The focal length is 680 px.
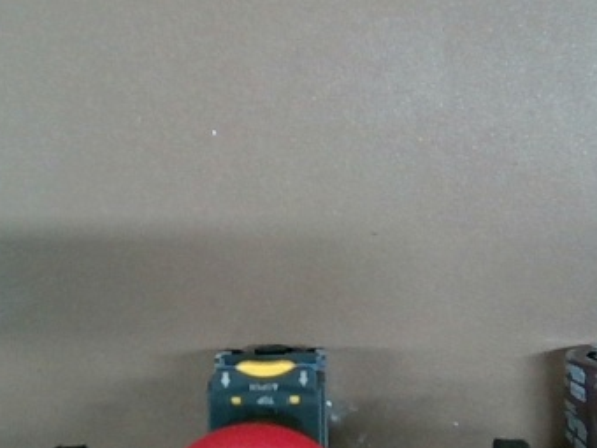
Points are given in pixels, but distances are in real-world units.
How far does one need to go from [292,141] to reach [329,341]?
0.059m

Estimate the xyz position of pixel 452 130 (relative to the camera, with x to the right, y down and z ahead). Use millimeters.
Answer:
(45, -27, 194)

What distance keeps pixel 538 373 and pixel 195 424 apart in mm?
101

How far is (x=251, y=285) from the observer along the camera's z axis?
0.198 m

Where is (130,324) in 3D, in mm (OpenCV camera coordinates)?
(-48, 29, 199)

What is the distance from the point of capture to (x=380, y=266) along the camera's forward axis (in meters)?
0.197

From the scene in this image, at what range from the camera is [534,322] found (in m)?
0.198

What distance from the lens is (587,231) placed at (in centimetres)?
19.6

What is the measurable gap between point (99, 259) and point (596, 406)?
0.143 metres

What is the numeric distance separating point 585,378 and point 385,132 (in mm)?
87

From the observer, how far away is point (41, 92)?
0.195 m

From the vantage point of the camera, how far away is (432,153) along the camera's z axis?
195mm

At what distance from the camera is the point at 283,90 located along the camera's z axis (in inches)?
7.64

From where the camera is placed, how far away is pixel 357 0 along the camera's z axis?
192 mm

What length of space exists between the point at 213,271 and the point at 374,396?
59mm

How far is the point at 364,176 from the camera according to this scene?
0.195 metres

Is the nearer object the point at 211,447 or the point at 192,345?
the point at 211,447

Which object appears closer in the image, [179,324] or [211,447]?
[211,447]

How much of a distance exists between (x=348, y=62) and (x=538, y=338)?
98 millimetres

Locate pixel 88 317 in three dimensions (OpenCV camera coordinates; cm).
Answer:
(-6.0, 2.6, 19.9)
